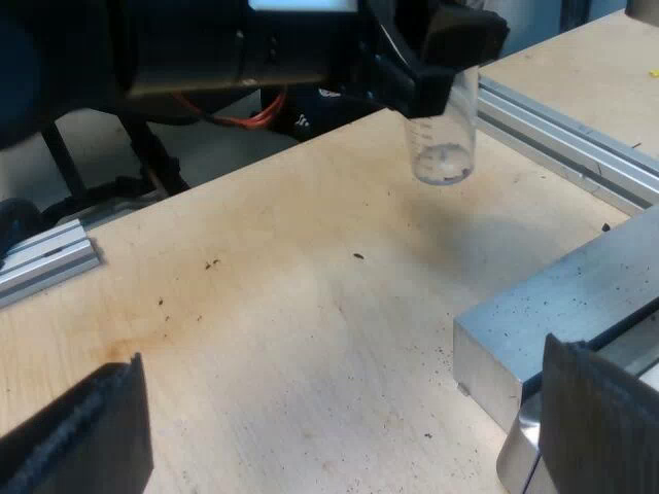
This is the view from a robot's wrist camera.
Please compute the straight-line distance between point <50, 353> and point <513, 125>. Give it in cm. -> I'd say 37.9 cm.
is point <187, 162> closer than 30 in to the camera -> No.
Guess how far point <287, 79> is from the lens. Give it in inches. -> Its depth is about 11.1 in.
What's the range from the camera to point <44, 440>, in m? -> Approximately 0.073 m.
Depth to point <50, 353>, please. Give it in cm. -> Its depth is about 41.4 cm.
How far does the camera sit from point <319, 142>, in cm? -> Somewhere near 56.2 cm.
